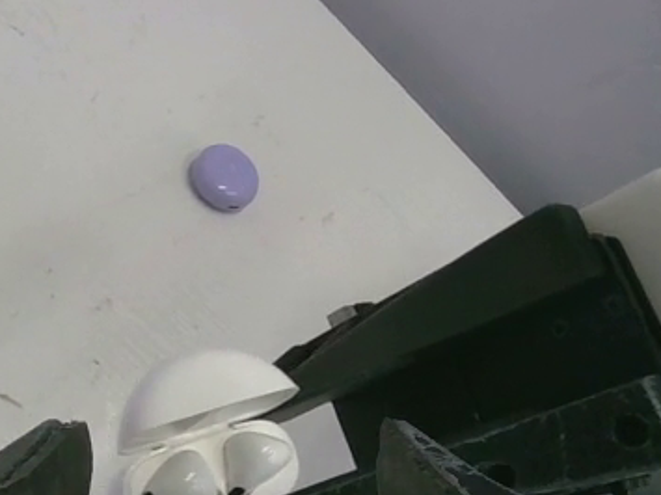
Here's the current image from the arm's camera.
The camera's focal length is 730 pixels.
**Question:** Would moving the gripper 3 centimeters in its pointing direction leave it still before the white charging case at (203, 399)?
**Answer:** no

